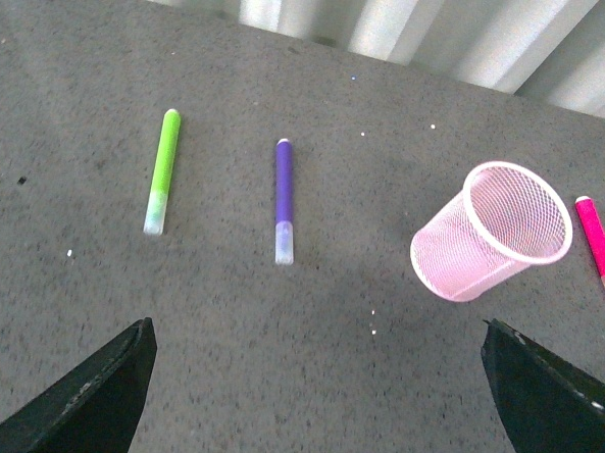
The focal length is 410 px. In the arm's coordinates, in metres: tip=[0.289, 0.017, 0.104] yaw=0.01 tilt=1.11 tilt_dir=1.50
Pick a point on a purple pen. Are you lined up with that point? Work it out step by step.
Purple pen: pixel (284, 147)
Where the gripper would land if lowered straight down: (232, 450)
Gap right in the picture ≈ 0.028 m
Gap up in the picture ≈ 0.266 m
Picture right, in the arm's axes = (cos(yaw), sin(yaw)) = (cos(0.01), sin(0.01)) = (1.000, 0.010)
Picture up, in the arm's axes = (-sin(yaw), cos(yaw)) = (-0.010, 1.000)
Move = gap right * picture right + gap up * picture up = 0.028 * (1.000, 0.010) + 0.266 * (-0.010, 1.000) = (0.025, 0.266) m
Target = tip + move = (0.289, 0.017) + (0.025, 0.266) = (0.314, 0.283) m
Distance to move = sqrt(0.025^2 + 0.266^2) = 0.267 m
Lined up (within 0.02 m)? 0.267 >= 0.02, so no
